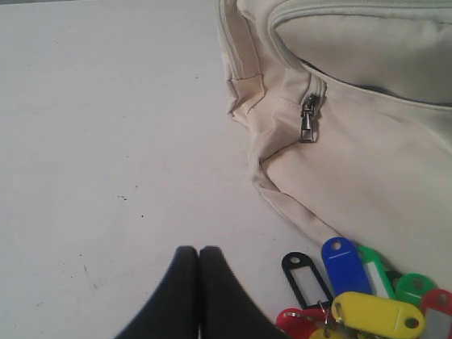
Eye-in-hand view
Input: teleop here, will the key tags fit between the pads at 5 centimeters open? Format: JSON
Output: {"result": true}
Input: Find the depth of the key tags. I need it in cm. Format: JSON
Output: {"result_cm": 22.0}
